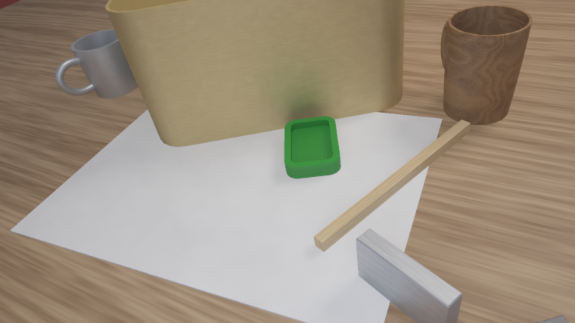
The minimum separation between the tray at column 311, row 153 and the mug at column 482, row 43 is 120 mm.
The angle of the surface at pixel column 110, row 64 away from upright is 3 deg.
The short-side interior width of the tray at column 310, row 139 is 41 mm.
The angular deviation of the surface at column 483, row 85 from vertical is 2 deg.
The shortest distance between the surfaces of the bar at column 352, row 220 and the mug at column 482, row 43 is 12 mm.
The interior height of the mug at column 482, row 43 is 96 mm.
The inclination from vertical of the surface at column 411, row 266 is 90 deg.
